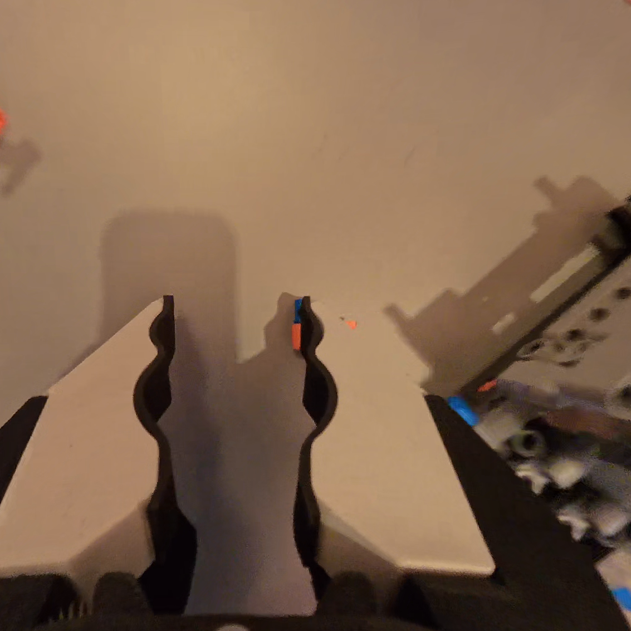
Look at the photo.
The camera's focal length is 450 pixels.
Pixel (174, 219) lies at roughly six inches from the camera.
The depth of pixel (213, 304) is six inches.
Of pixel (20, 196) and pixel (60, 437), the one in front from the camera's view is pixel (60, 437).
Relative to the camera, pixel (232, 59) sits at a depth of six inches.
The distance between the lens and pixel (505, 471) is three inches.
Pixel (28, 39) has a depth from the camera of six inches.
